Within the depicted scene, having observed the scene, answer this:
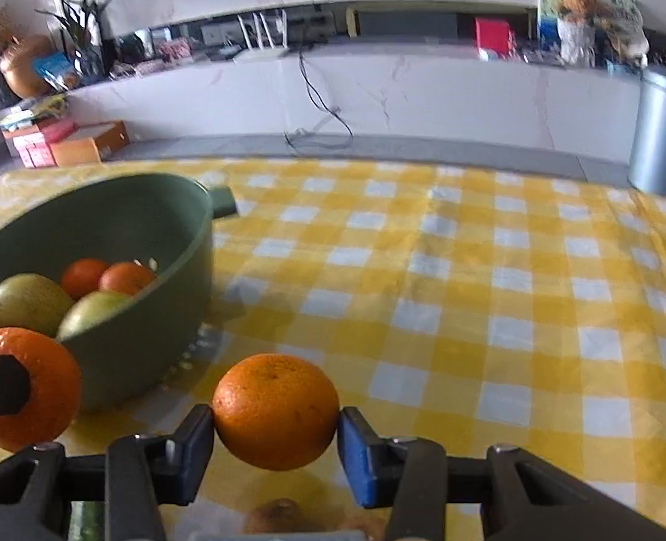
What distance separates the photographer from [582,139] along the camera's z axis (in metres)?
1.436

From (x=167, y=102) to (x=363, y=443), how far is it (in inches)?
77.41

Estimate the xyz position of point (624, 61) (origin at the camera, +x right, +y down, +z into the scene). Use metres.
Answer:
(1.080, -0.772, 1.332)

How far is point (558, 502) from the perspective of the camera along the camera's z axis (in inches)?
2.73

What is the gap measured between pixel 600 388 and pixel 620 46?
1.669 metres

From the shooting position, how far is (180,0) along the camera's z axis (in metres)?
1.740

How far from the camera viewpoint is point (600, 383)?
0.240 meters

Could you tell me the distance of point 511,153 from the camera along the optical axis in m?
1.495

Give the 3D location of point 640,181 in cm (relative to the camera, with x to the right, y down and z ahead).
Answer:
(101.0, -30.6, 126.2)

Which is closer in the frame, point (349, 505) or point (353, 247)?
point (349, 505)

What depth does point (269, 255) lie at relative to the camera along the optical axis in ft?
1.213

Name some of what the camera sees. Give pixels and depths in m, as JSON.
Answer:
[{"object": "yellow-checked desk", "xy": [502, 286], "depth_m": 0.319}]

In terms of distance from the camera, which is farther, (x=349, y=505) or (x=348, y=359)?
(x=348, y=359)

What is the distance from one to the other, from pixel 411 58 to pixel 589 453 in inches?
59.33

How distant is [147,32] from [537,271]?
2185 mm

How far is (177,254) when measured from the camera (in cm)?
34.3

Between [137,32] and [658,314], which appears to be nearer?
[658,314]

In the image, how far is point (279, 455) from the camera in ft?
0.434
